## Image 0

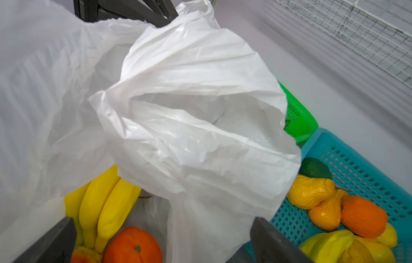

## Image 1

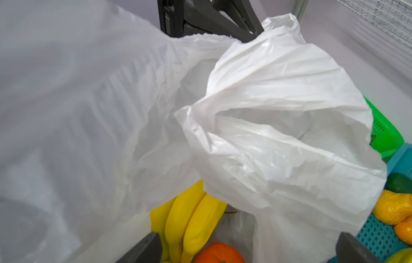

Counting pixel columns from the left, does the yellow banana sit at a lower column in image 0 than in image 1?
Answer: yes
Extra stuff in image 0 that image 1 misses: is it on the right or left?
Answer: right
